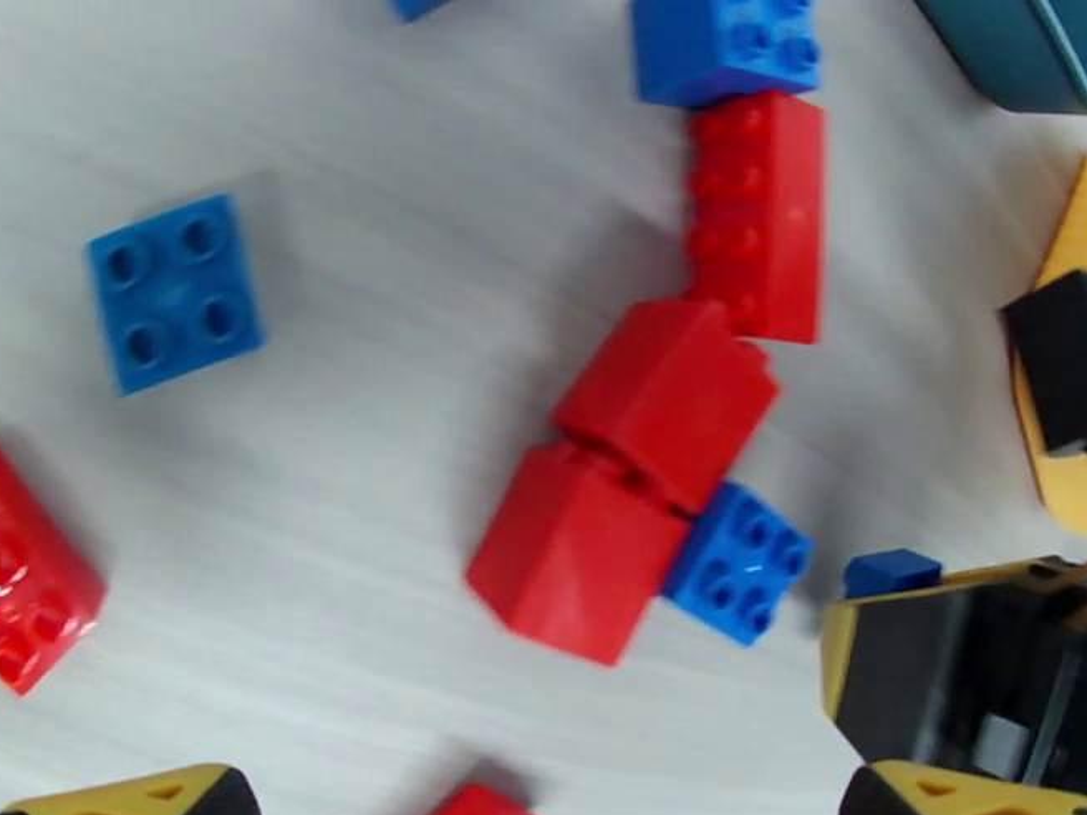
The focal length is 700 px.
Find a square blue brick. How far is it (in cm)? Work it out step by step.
Position in the image: (743, 557)
Endpoints: (702, 620), (773, 512)
Size in pixels = sqrt((773 - 702)**2 + (620 - 512)**2) = 129 px
Actual size ~ 3.1 cm
Distance from the camera = focal length * actual size / size in pixels = 700 * 3.1 / 129 = 16.8 cm
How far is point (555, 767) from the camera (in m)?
0.200
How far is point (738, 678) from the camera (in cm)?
22.3
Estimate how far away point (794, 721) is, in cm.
24.3
